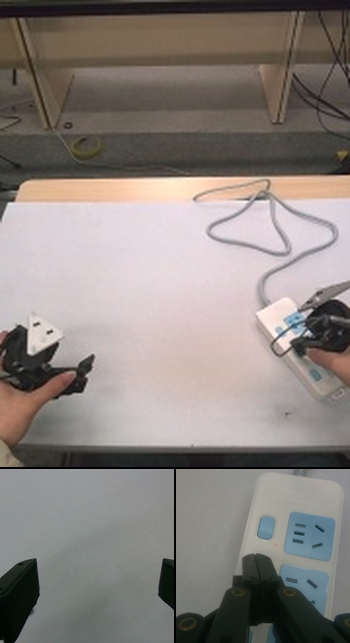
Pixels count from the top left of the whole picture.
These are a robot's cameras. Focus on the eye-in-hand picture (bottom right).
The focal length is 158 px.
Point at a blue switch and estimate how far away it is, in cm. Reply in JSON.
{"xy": [266, 526], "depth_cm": 12.1}
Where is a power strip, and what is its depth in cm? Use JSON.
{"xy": [301, 530], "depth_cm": 11.9}
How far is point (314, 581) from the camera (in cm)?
11.0
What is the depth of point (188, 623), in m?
0.056
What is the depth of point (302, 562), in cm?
11.4
